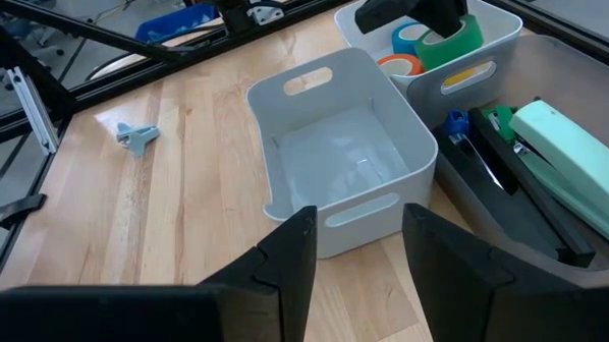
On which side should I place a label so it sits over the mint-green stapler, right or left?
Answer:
right
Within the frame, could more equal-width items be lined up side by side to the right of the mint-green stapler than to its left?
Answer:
no
